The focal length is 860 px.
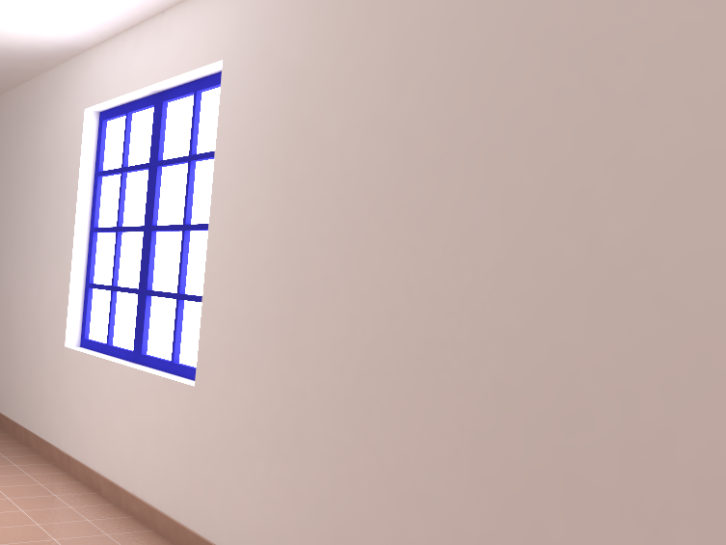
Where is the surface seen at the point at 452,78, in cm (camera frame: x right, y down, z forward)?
(26, -57, 258)

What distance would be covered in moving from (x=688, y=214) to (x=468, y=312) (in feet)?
2.28

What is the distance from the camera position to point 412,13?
2752mm

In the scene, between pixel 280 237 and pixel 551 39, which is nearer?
pixel 551 39

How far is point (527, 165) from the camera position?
7.60 feet

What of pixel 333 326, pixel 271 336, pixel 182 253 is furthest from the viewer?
pixel 182 253

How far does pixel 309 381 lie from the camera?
3.02 m

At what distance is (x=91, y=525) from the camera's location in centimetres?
385

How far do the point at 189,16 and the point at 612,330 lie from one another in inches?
109

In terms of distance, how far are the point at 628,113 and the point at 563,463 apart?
862 millimetres

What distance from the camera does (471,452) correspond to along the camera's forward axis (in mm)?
2378

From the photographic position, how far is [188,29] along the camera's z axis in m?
4.03

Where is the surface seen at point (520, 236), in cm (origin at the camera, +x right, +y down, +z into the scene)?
(42, -9, 232)

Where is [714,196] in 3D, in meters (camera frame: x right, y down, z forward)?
(0.76, -0.16, 1.90)

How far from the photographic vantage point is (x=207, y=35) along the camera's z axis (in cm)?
387

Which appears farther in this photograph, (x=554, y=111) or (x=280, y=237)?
(x=280, y=237)

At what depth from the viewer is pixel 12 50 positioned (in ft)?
17.2

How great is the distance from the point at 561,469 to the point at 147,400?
2.46m

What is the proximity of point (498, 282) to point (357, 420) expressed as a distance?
0.74m

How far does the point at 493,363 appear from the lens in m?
2.35

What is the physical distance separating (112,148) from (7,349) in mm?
1848

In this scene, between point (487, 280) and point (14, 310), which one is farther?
point (14, 310)

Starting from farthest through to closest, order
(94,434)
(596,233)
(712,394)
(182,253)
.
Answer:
(94,434), (182,253), (596,233), (712,394)
